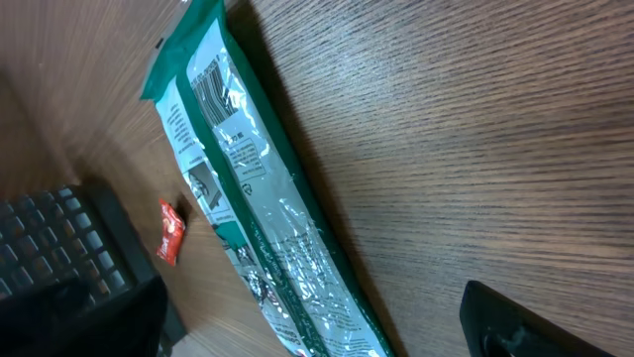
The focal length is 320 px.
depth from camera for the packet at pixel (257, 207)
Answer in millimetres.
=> Roughly 208 millimetres from the viewpoint.
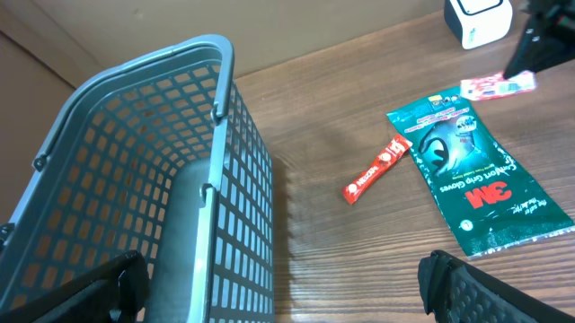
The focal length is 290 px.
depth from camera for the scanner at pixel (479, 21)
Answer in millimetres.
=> Roughly 547 millimetres from the viewpoint.
